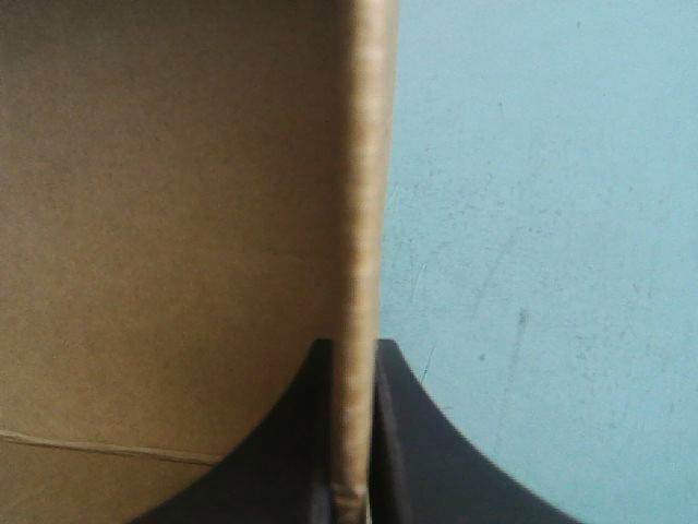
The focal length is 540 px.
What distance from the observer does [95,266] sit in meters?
0.180

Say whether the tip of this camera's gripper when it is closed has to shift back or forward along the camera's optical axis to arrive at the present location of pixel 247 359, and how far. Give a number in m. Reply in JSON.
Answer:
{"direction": "forward", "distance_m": 0.064}

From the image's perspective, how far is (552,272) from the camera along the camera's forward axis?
357 mm

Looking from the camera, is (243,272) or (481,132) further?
(481,132)

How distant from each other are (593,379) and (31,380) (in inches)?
12.37

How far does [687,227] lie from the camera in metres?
0.373

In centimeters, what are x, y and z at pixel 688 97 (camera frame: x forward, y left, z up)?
(38.8, -24.4, 9.9)

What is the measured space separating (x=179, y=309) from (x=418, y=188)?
21.0 cm

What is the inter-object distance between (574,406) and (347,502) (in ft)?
0.959

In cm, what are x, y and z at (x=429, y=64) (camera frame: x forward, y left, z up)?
(37.0, -5.6, 11.7)

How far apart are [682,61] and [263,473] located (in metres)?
0.439

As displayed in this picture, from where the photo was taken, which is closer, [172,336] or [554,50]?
[172,336]

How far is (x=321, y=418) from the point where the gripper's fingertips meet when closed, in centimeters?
3.7

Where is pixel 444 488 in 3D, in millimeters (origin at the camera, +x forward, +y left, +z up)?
(67, -12, -31)

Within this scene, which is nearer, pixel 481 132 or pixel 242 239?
pixel 242 239

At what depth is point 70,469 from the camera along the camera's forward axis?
0.190m

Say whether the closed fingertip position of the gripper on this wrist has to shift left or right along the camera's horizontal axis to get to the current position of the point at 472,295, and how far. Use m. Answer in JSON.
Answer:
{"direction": "right", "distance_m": 0.080}

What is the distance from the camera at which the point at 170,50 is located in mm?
163

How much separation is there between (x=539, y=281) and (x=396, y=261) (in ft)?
0.314

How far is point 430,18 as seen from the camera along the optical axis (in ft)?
1.232

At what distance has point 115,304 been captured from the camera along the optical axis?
18.3 cm

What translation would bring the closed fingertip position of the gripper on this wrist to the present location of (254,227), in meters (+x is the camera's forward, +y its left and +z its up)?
(0.053, 0.031, 0.035)

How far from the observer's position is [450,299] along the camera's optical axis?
34.6 centimetres

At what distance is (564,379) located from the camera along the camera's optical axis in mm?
346

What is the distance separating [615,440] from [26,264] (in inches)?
13.45
